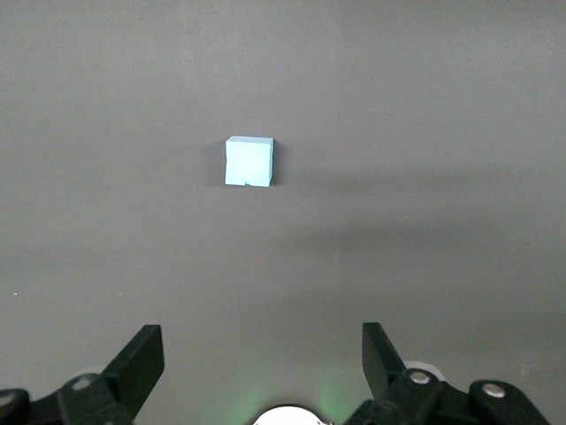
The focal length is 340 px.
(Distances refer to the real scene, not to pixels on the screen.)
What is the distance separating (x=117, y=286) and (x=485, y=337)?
0.68 m

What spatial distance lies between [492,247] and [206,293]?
49.3cm

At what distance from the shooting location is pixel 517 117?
0.50 metres

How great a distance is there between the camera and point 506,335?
62.3 cm

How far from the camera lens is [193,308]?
2.020ft

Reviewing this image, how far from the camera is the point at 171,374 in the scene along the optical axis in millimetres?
665

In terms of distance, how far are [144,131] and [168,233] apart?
0.17 m

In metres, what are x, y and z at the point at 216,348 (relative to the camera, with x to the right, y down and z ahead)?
(-0.131, 0.248, 0.643)

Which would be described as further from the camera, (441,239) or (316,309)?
(316,309)

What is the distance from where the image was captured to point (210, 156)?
52.7cm

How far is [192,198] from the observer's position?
549 millimetres

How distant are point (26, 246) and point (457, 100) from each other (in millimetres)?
732

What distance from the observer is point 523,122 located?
50.3cm

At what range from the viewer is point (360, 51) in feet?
1.56

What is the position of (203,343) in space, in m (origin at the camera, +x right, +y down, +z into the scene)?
(-0.153, 0.237, 0.640)

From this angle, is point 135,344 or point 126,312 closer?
point 135,344

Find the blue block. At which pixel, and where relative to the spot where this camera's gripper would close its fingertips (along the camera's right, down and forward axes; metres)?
(248, 160), offset (-0.041, -0.138, 0.305)

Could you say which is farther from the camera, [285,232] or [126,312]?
[126,312]
